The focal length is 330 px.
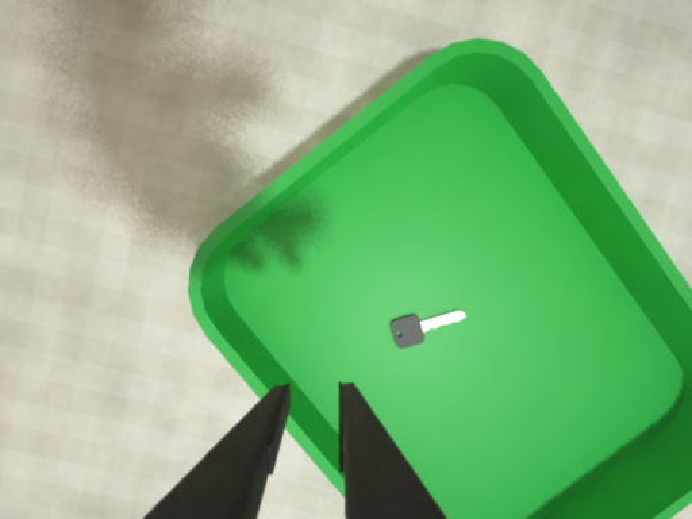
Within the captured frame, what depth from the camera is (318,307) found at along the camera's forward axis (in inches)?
8.94

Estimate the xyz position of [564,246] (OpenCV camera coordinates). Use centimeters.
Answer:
(15.3, -0.9, 22.8)

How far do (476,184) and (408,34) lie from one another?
0.360ft

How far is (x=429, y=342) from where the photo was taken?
0.23 metres

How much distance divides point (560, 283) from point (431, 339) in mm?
99

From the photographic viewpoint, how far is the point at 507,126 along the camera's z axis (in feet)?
0.72

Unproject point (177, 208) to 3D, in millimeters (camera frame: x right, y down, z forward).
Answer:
(-115, -35, 222)

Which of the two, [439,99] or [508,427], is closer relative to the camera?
[439,99]

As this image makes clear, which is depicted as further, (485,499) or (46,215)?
(485,499)

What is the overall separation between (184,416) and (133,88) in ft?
0.75

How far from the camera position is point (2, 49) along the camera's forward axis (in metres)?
0.21

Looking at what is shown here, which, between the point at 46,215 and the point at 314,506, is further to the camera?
the point at 314,506

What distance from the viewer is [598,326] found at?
0.23 m

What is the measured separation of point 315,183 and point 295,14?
0.363 feet

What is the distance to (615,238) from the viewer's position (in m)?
0.21

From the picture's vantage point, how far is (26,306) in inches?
8.84

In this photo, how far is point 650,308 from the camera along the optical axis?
22.4 cm
